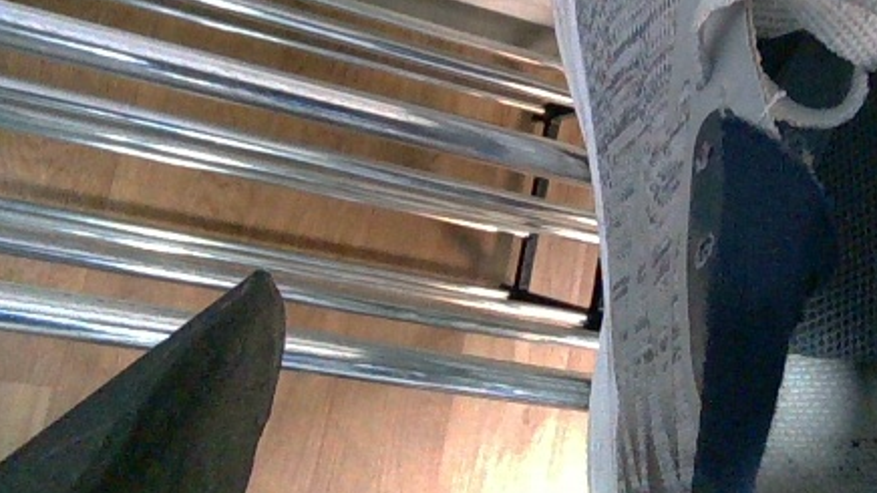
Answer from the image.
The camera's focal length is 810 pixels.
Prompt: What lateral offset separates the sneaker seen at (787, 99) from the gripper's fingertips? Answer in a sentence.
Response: Relative to the jaws, the side-to-side position of the sneaker seen at (787, 99) is 2.7 centimetres to the right.

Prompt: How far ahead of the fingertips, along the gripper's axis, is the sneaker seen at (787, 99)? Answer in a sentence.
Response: Along where the gripper points, the separation between its tips and the sneaker seen at (787, 99) is 2.2 centimetres.

